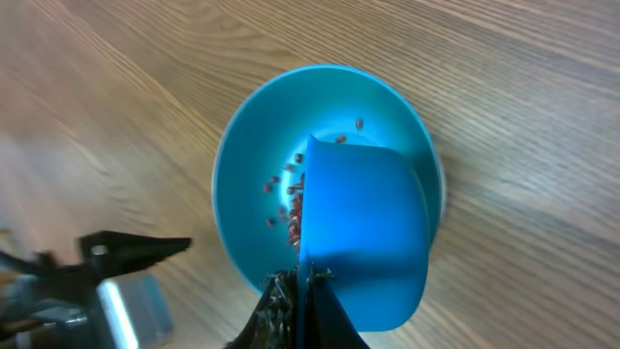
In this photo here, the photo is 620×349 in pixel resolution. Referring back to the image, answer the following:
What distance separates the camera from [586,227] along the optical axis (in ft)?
0.73

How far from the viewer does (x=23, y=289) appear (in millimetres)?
148

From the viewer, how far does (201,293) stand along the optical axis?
15.15 inches

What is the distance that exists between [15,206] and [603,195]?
88.1 cm

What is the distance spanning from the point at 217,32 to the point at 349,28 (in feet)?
0.57

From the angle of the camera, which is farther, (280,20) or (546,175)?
(280,20)

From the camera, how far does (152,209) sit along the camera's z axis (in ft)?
1.41

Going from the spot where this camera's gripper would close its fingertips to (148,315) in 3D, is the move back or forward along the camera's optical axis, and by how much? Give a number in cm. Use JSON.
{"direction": "forward", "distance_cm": 6.6}

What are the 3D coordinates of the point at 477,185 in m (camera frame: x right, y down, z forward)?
(0.139, 0.010, 0.256)

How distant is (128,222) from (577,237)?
512 mm

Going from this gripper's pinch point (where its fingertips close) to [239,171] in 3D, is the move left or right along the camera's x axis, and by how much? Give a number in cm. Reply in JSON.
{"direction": "left", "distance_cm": 5.6}

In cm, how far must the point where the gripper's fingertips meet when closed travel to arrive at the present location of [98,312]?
12.3

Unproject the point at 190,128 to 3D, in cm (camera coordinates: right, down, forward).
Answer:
(-15.0, -5.7, 40.3)

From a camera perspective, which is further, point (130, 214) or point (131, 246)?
point (130, 214)

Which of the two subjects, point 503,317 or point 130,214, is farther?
point 130,214

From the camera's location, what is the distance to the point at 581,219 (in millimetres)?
225

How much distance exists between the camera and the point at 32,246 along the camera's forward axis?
0.58m

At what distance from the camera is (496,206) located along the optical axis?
0.817ft

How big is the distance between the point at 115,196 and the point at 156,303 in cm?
36.9

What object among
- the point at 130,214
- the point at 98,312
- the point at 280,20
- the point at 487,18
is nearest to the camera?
the point at 98,312

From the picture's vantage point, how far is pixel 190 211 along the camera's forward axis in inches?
15.65

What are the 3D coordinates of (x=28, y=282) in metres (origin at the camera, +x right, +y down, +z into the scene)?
(-0.132, 0.052, 0.147)

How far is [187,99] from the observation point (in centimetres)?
40.7

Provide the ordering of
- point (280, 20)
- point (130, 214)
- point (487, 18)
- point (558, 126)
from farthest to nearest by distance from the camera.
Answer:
point (130, 214) > point (280, 20) > point (487, 18) > point (558, 126)

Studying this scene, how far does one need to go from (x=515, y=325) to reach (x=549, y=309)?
0.03 metres

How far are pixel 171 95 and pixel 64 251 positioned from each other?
1.145ft

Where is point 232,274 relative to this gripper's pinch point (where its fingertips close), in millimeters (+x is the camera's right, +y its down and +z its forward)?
(-87, 83, 270)
